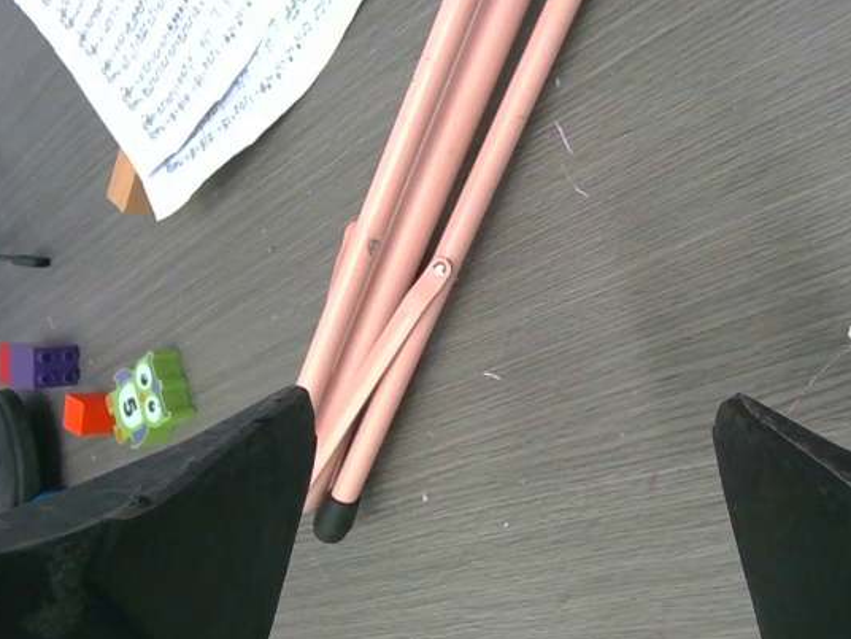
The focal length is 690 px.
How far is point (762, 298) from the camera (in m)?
0.26
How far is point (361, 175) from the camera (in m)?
0.37
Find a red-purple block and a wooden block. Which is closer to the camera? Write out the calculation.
Red-purple block: at (42, 367), depth ≈ 50.9 cm
Wooden block: at (126, 193), depth ≈ 44.7 cm
Depths: 44.7 < 50.9
Closer: wooden block
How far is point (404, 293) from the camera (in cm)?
31.8
